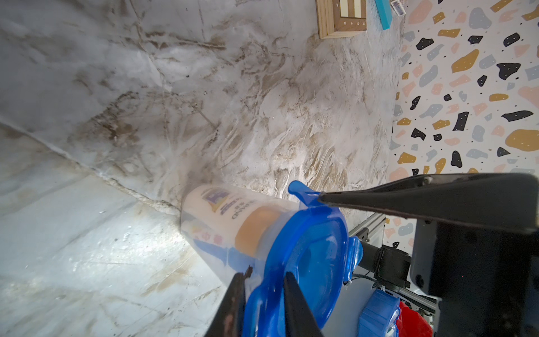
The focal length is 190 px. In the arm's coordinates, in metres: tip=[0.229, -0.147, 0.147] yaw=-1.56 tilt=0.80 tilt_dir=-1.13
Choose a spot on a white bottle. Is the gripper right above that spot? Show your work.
White bottle: pixel (222, 215)
Where the gripper would land: (266, 282)
Error right in the picture ≈ 0.011 m (measured parallel to the ground, though from here the point appears left of the landing spot)
Error up in the picture ≈ 0.013 m
Picture right, in the arm's axes = (cos(yaw), sin(yaw)) = (cos(-1.56), sin(-1.56)) = (0.011, -1.000)
Picture up, in the arm's axes = (-sin(yaw), cos(yaw)) = (1.000, 0.011)
Move = error right * picture right + error up * picture up = 0.011 * (0.011, -1.000) + 0.013 * (1.000, 0.011) = (0.013, -0.011) m
New position = tip + move = (0.229, -0.147) + (0.013, -0.011) = (0.242, -0.158) m
Distance to move = sqrt(0.013^2 + (-0.011)^2) = 0.017 m
Lined up (within 0.02 m)? 0.017 < 0.02, so yes
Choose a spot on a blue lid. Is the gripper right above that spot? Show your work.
Blue lid: pixel (315, 253)
Where the gripper would land: (266, 282)
Error right in the picture ≈ 0.041 m
Error up in the picture ≈ -0.001 m
Picture right, in the arm's axes = (cos(yaw), sin(yaw)) = (cos(-1.56), sin(-1.56)) = (0.011, -1.000)
Picture up, in the arm's axes = (-sin(yaw), cos(yaw)) = (1.000, 0.011)
Move = error right * picture right + error up * picture up = 0.041 * (0.011, -1.000) + (-0.001) * (1.000, 0.011) = (-0.001, -0.041) m
New position = tip + move = (0.229, -0.147) + (-0.001, -0.041) = (0.228, -0.188) m
Distance to move = sqrt((-0.001)^2 + (-0.041)^2) = 0.041 m
Lined up (within 0.02 m)? 0.041 >= 0.02, so no
